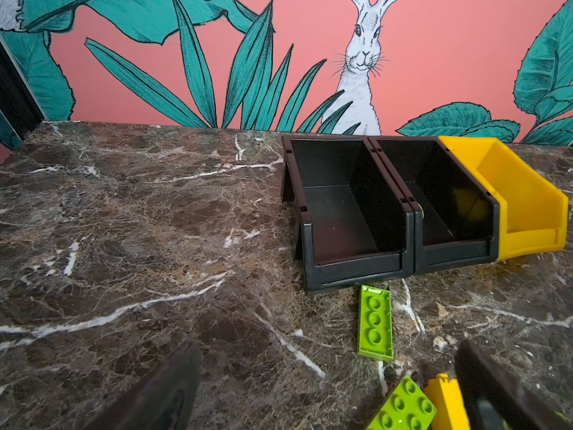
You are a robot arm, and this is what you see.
If I crop the image to keep only what lies left of the gripper, will the green lego located at (375, 315) still be in the crop? no
If I add a logo on one half, which half makes it overlap the green lego located at (375, 315), right or left? right
